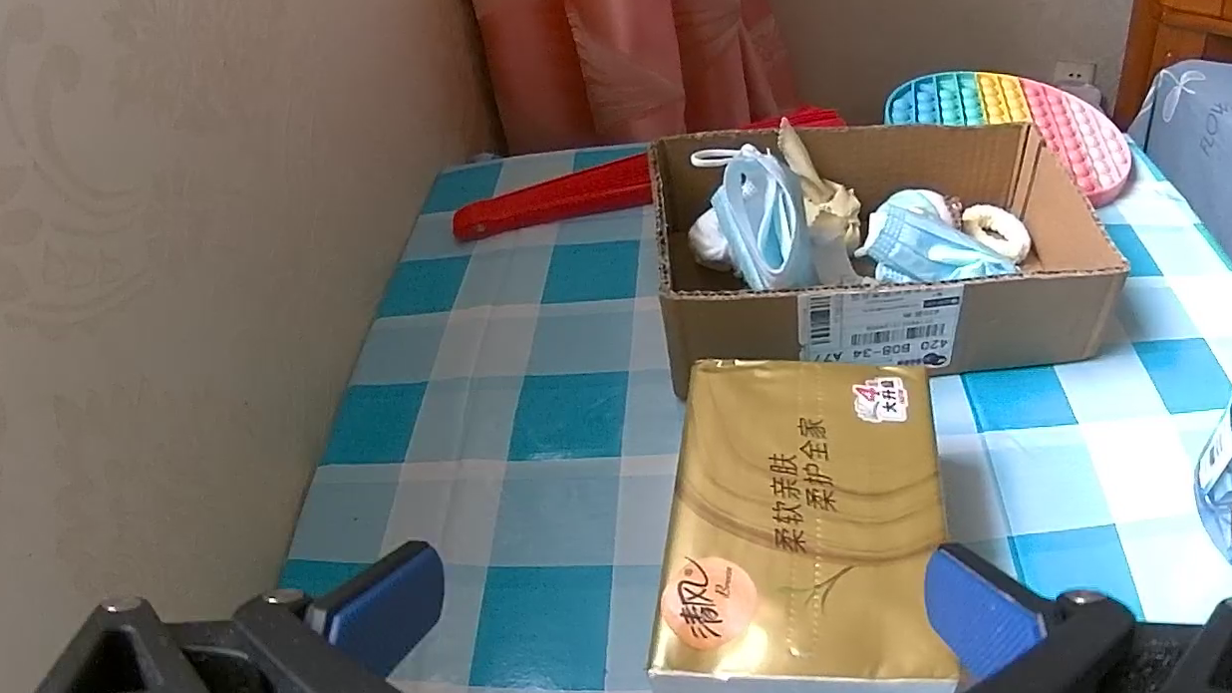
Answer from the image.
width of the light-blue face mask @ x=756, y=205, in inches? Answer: That'd be about 1.5 inches.
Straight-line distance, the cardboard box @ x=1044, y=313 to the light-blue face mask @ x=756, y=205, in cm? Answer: About 14.4 centimetres apart.
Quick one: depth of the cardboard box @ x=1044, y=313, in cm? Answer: Roughly 31.7 centimetres.
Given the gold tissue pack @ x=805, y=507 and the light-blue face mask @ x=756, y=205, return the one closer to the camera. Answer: The gold tissue pack is the nearer one.
